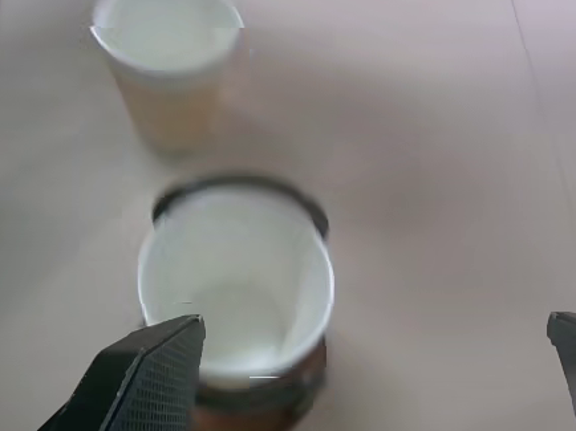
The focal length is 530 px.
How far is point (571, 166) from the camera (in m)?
0.41
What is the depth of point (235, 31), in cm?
27.9
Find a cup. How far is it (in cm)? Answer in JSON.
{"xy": [167, 31], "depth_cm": 29.1}
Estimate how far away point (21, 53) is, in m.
0.33
